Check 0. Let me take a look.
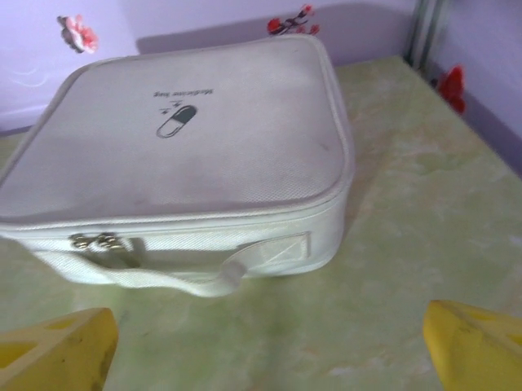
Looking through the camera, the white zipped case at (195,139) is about 23.0 cm away.
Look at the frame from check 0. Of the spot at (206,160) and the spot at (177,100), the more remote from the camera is the spot at (177,100).
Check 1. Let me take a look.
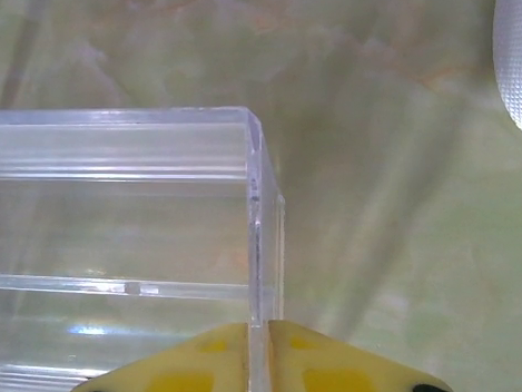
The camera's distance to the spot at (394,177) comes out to 13.2 cm.
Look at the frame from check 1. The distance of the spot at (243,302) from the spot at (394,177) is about 6.2 cm.
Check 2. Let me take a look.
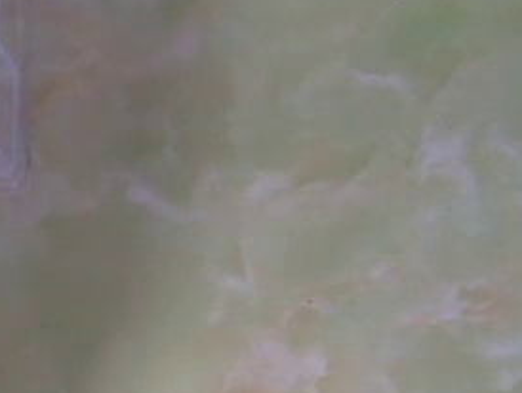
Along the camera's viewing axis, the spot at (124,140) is 20.9 cm out.
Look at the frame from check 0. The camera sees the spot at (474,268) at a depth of 24.0 cm.
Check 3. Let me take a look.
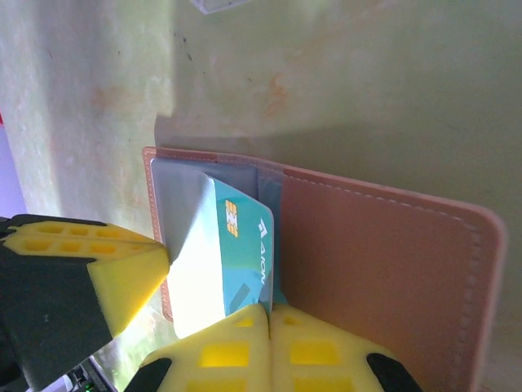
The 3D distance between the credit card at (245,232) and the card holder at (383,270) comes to 4.3 cm.
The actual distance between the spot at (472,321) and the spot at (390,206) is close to 3.4 cm.
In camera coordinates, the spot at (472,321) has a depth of 7.7 cm.
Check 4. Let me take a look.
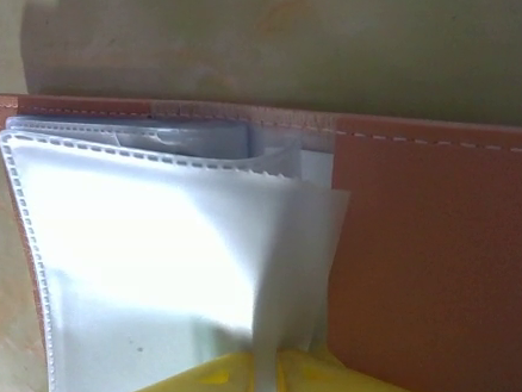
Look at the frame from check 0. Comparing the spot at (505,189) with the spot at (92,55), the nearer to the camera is the spot at (505,189).
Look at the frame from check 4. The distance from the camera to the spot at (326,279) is 7.8 cm.
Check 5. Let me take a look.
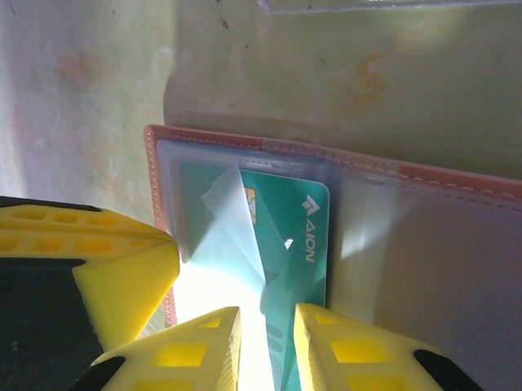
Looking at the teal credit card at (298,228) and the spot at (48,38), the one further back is the spot at (48,38).
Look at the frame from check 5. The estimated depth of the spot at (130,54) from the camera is 13.2 cm.
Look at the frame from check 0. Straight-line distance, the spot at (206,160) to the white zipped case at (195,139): 2.7 cm.
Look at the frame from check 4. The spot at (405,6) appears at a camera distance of 6.6 cm.
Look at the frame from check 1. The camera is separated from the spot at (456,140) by 12.9 cm.
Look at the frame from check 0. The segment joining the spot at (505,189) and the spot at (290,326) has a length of 23.0 cm.
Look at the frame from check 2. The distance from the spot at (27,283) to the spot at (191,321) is 4.9 cm.
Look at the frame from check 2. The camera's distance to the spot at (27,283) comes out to 20.7 cm.
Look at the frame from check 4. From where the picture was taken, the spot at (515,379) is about 6.6 cm away.
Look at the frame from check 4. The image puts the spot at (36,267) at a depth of 12.2 cm.
